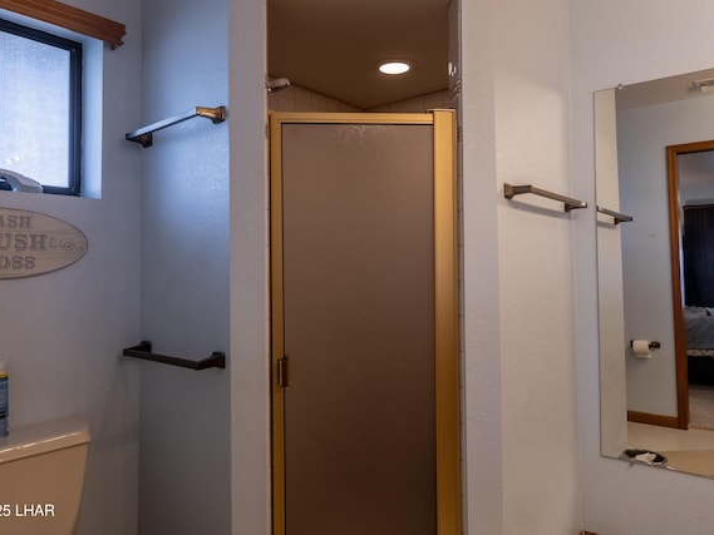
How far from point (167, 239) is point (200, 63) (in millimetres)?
600

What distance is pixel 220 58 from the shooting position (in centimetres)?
144

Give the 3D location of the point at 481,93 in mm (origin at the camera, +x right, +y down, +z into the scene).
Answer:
(363, -509, 1357)

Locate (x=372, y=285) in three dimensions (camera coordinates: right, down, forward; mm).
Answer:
(45, 52, 1383)

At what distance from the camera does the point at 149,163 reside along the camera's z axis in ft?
5.77

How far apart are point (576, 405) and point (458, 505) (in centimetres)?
77

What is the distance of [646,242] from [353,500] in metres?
1.39

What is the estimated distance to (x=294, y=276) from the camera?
137 centimetres

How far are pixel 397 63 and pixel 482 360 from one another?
1248 millimetres

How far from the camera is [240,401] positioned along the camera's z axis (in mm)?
1377

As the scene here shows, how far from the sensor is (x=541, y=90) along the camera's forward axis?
1.63 m

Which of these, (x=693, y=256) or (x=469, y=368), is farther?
(x=693, y=256)

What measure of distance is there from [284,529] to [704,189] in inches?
70.8

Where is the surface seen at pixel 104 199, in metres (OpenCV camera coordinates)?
(-0.90, -0.24, 1.70)

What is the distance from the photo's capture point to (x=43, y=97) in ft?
5.55

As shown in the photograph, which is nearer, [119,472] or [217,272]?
[217,272]

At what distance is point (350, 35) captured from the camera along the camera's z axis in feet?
5.46

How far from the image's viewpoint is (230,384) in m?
1.39

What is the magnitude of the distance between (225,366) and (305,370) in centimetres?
25

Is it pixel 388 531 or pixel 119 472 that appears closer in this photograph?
pixel 388 531

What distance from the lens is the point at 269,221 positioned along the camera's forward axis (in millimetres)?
1362
